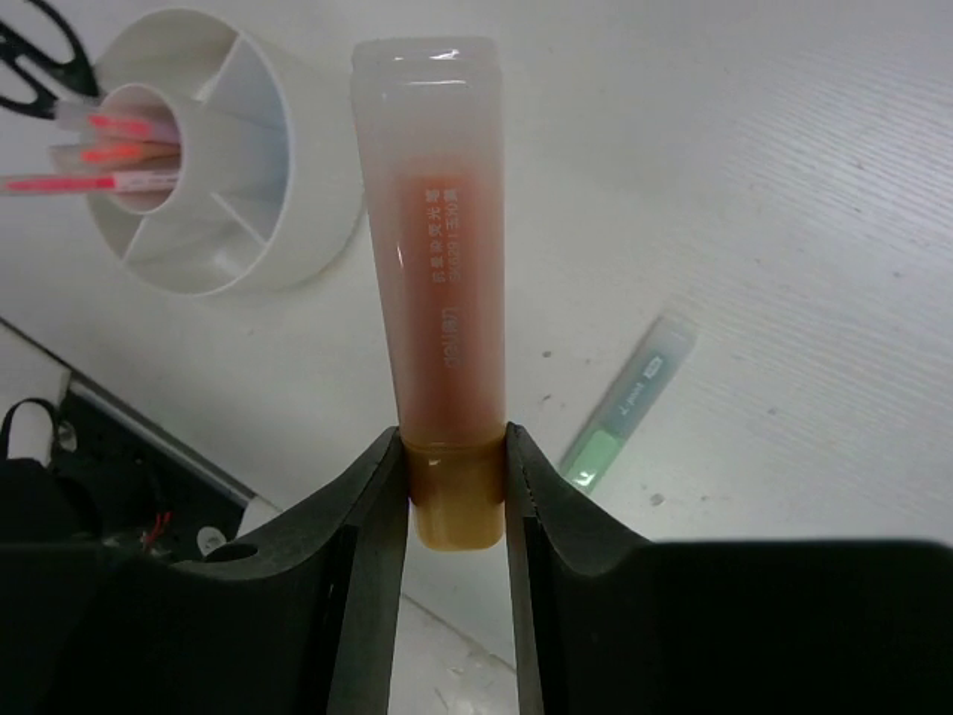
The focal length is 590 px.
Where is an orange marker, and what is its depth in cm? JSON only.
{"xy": [440, 239], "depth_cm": 10.6}
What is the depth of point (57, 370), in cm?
49.7
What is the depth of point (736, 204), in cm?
31.3
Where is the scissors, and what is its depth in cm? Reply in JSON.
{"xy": [37, 60], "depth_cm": 30.1}
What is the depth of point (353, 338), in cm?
40.1
